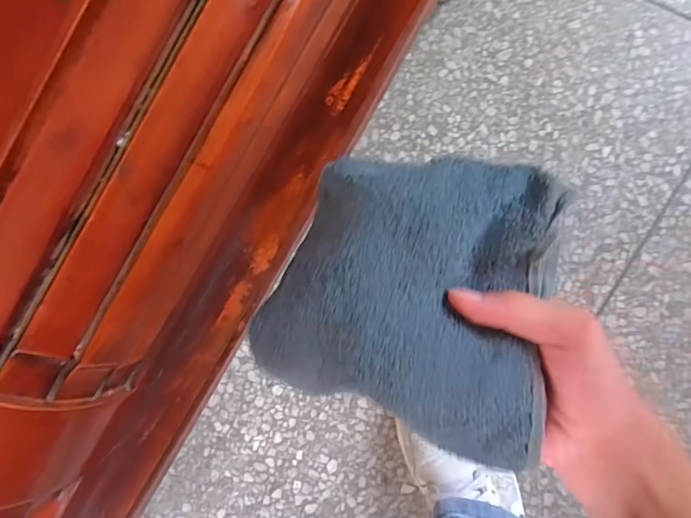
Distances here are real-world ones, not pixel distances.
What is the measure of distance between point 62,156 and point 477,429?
9.55 inches

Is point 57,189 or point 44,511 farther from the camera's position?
point 44,511

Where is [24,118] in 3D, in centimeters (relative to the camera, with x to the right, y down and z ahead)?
(-15.1, -6.6, 19.7)

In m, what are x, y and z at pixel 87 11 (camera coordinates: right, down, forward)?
(-0.120, -0.114, 0.196)

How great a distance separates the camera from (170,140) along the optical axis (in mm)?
225

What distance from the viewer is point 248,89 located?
23.8 centimetres

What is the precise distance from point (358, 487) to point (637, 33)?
618 millimetres

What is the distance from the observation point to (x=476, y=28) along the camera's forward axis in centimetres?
54.7

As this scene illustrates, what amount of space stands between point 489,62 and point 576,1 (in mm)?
118

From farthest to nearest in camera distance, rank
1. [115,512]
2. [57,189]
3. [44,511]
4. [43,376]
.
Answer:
[115,512], [44,511], [43,376], [57,189]

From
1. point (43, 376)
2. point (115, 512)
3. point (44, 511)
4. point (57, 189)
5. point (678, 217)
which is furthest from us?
point (678, 217)

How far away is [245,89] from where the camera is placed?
0.779 feet

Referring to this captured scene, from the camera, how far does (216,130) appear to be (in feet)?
0.774

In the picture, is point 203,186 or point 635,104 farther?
point 635,104

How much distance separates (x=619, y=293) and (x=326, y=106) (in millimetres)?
399

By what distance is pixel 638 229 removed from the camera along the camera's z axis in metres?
0.529

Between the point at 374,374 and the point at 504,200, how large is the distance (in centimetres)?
10.5

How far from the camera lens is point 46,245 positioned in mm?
207

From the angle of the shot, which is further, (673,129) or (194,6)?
(673,129)

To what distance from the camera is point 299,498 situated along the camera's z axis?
0.533 metres

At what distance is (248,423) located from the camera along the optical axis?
0.542m

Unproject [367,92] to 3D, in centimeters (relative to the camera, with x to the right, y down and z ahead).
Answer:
(1.5, -13.2, 35.6)

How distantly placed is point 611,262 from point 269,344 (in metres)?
0.448
